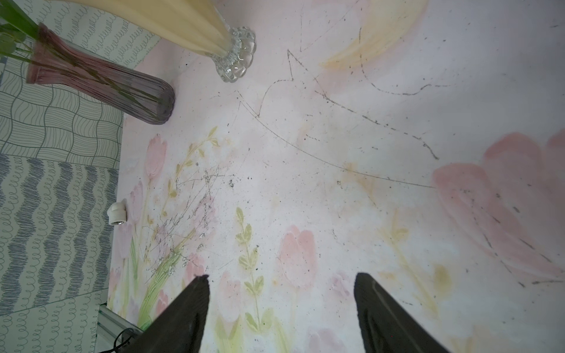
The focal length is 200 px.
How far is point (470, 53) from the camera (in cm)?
17.4
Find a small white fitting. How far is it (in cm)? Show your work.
Location: (117, 214)
Opposite edges: (115, 203), (118, 225)
Apparent size = √((118 − 115)² + (225 − 203)²) = 22 px
Physical size ≈ 5.8 cm
Distance from the camera = focal length × physical size / apparent size = 200 × 5.8 / 22 = 52.7 cm
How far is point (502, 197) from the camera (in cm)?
15.2
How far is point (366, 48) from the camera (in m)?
0.227
